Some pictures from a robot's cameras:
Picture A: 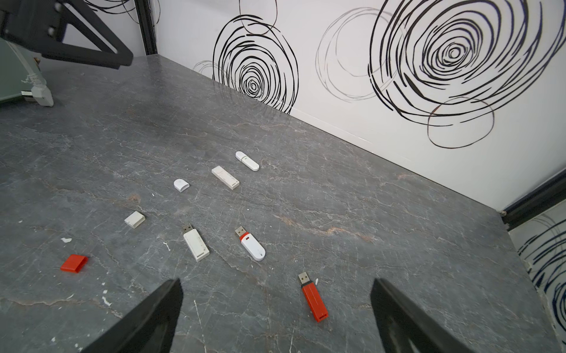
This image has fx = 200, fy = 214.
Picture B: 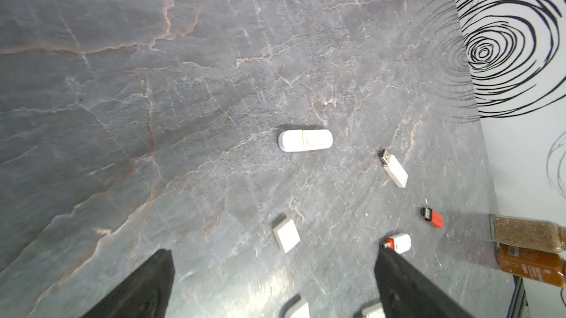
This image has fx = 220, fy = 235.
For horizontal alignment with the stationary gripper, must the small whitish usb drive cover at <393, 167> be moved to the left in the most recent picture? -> Yes
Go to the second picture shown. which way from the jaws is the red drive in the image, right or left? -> right
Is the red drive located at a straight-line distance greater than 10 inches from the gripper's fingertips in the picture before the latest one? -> No
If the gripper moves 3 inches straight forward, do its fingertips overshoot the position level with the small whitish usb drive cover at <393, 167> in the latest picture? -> No
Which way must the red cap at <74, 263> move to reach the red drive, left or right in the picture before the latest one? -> right
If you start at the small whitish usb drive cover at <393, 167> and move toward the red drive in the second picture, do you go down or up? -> down
